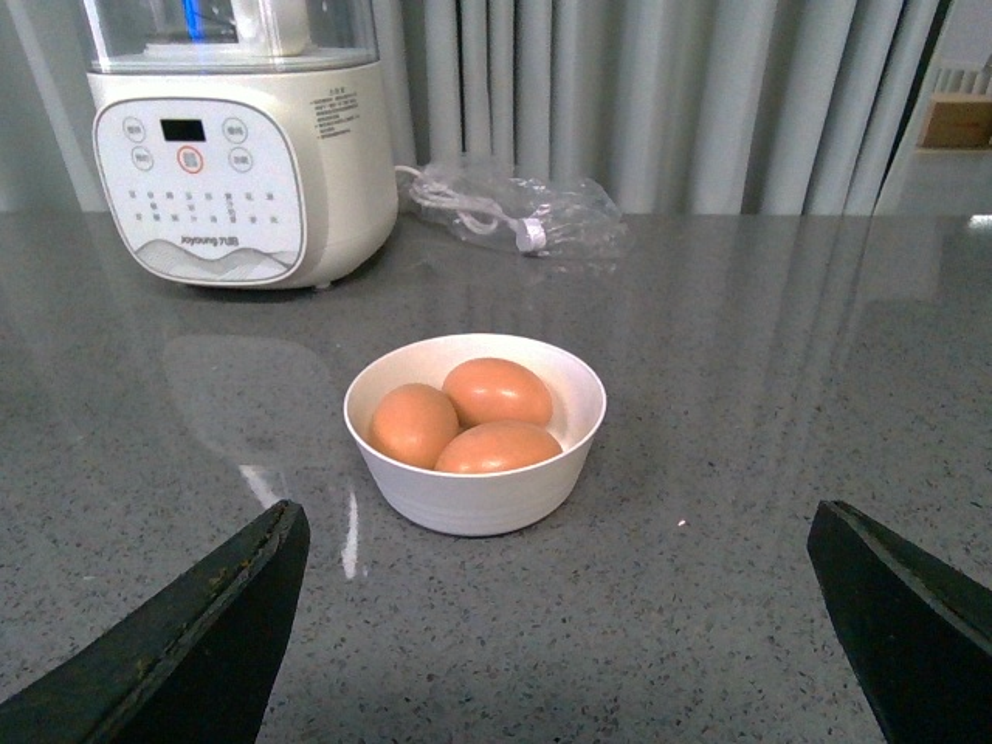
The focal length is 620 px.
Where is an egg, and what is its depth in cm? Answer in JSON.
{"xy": [498, 445], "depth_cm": 25.1}
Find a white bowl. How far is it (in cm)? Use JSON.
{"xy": [445, 502], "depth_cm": 24.2}
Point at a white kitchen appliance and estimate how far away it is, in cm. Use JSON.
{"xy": [242, 127], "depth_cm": 39.7}
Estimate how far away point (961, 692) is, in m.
0.07
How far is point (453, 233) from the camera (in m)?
0.62
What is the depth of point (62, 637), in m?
0.22
